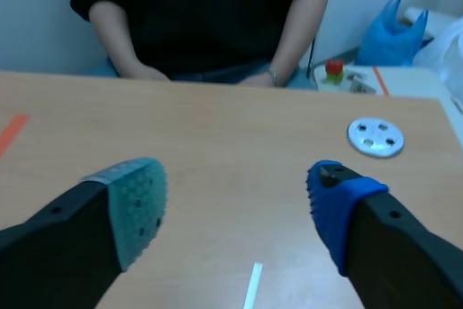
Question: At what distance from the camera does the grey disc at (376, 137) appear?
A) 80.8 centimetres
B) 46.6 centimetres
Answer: B

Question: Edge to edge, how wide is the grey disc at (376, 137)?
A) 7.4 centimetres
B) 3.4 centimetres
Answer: A

